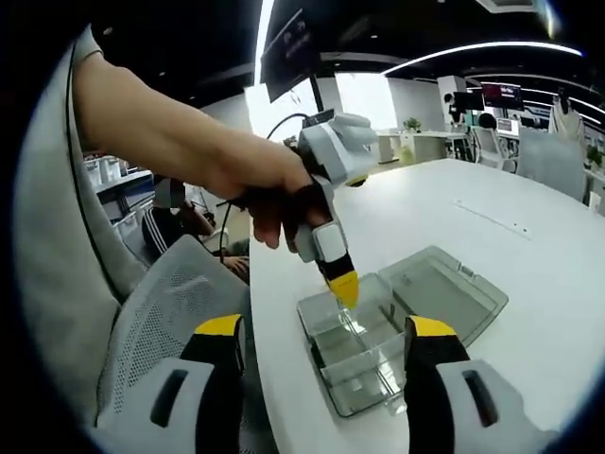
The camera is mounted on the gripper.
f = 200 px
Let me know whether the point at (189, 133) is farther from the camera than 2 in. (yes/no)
yes
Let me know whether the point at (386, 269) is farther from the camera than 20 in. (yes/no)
no
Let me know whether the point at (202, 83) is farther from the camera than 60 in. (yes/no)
yes
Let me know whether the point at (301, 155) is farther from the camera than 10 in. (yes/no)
no
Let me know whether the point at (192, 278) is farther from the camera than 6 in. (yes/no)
yes
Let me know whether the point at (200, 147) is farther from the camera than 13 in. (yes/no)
no
